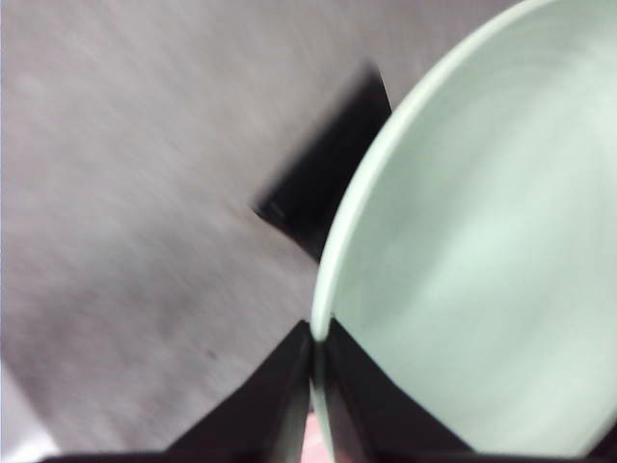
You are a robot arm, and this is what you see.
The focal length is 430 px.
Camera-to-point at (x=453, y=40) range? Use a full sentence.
The distance from the camera to the point at (x=453, y=40) comes out to 336mm.
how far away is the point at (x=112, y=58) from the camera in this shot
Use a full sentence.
The range from the camera to the point at (x=112, y=58) is 418mm.
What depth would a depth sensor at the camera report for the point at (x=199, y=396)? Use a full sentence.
From the lens, the point at (x=199, y=396) is about 340mm away.
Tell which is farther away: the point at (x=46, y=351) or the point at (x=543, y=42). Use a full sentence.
Of the point at (x=46, y=351) and the point at (x=543, y=42), the one farther from the camera is the point at (x=46, y=351).
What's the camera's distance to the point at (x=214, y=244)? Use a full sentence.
Along the camera's viewing axis, the point at (x=214, y=244) is 359mm out.
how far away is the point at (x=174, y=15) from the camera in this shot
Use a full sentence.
From where the picture was taken, the point at (x=174, y=15) is about 409mm away.
